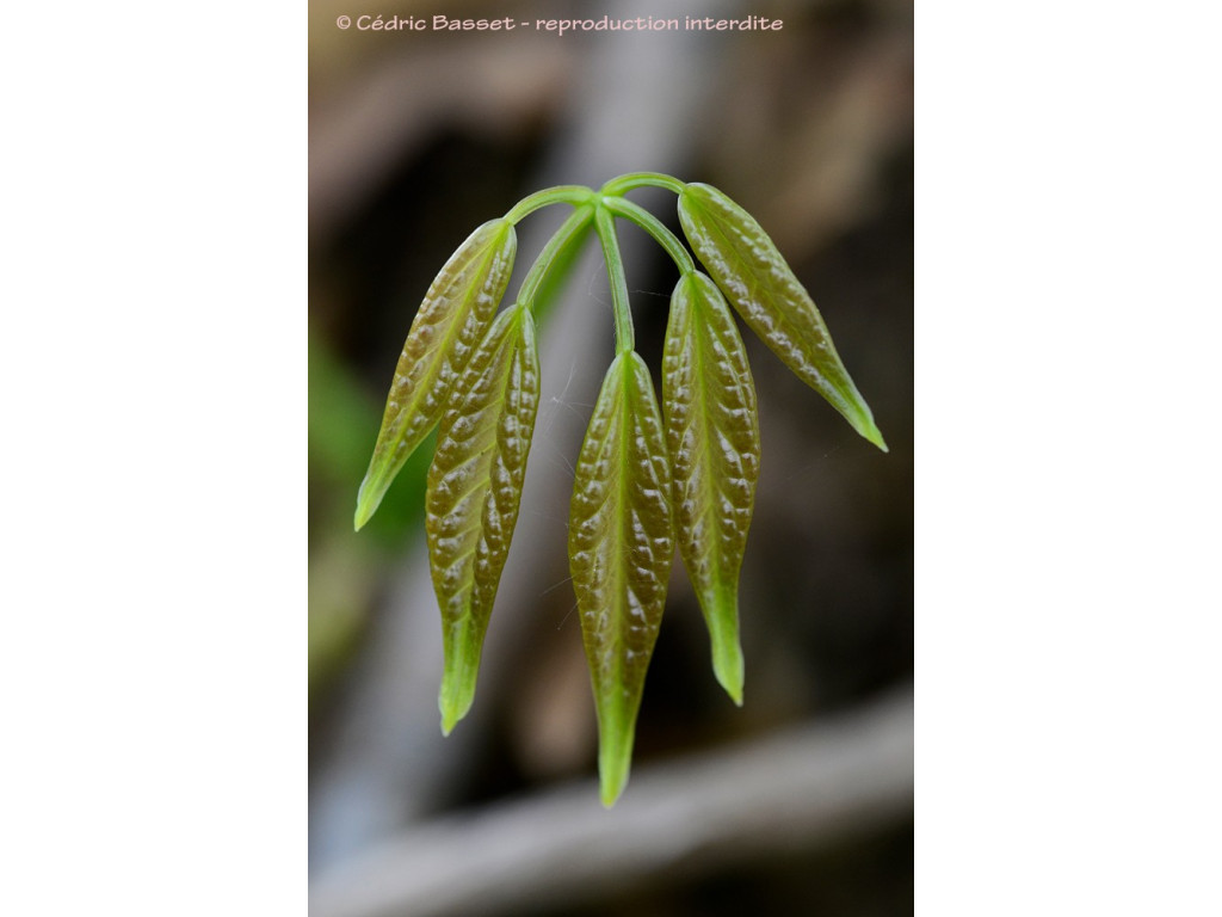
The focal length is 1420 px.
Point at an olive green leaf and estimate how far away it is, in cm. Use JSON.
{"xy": [619, 553], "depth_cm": 15.9}
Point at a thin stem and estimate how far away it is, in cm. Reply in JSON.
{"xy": [616, 281], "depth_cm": 15.9}
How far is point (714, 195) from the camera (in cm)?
15.8
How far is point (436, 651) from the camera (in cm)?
16.2
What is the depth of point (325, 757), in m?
0.162
